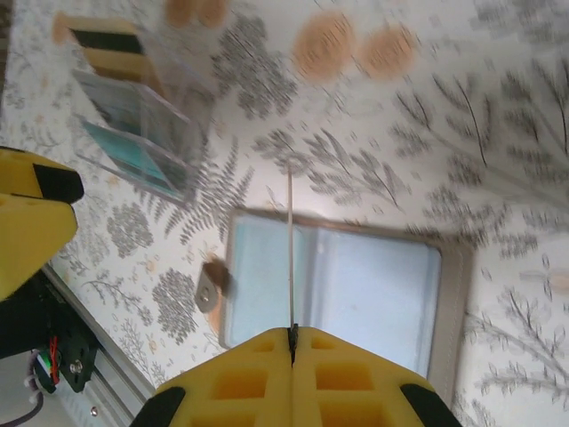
<question>How far do you reckon the point at <460, 137> is from the point at <121, 314>, in mm? Use a full sentence.</question>
<answer>The distance separating the point at <460, 137> and the point at <121, 314> is roughly 331 mm.</answer>
<question>Let me check the distance from the point at <76, 366> to the point at <346, 318>. Measure in mm. Use a full sentence.</question>
<answer>The estimated distance from the point at <346, 318> to the point at <76, 366> is 325 mm.</answer>
<question>The point at <460, 137> is how far from the camera, in mm? Use a full sentence.</question>
<answer>From where the picture was taken, the point at <460, 137> is about 168 mm away.</answer>
<question>From the camera, how far is the point at <49, 330>, in mm? Use a full sentence.</question>
<answer>The point at <49, 330> lies at roughly 392 mm from the camera.</answer>
<question>Estimate the distance that separates the point at <550, 367> and the point at <49, 330>. Measure in mm. Use a full sentence.</question>
<answer>The distance of the point at <550, 367> from the point at <49, 330> is about 461 mm.</answer>
<question>Give me the range from the camera to the point at <121, 314>. Measure in mm. Use a full sentence.</question>
<answer>In camera coordinates, the point at <121, 314> has a depth of 339 mm.</answer>
<question>is the point at <7, 159> further away than 100 mm from cam</question>
<answer>yes</answer>
<question>From where this photo was taken, how far away is the point at <550, 367>, in mm? Use a full sentence.</question>
<answer>By my estimate, the point at <550, 367> is 150 mm from the camera.</answer>
